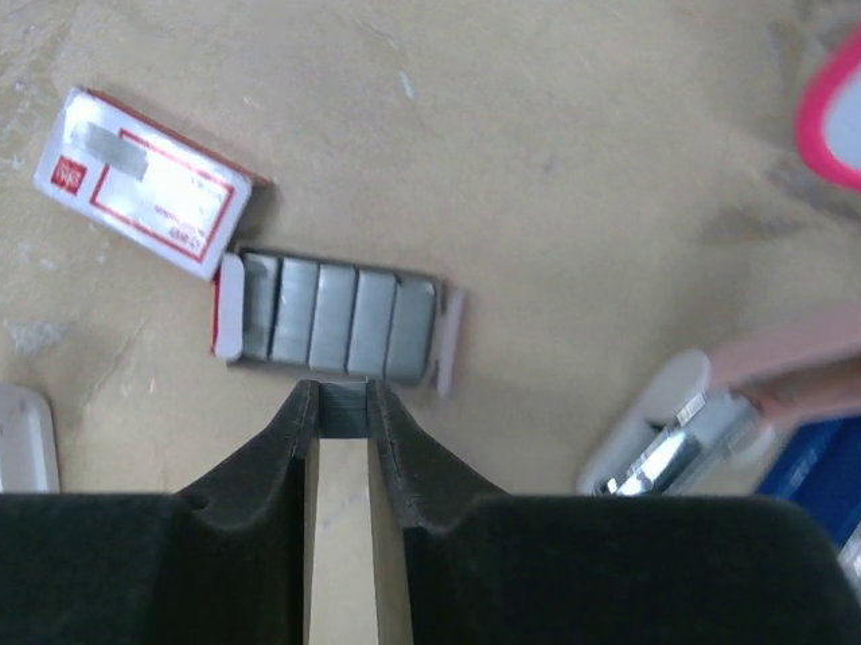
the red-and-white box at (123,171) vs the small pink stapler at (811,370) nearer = small pink stapler
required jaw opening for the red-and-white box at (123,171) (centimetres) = 4
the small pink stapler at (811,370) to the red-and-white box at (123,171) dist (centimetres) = 21
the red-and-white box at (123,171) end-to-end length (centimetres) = 7
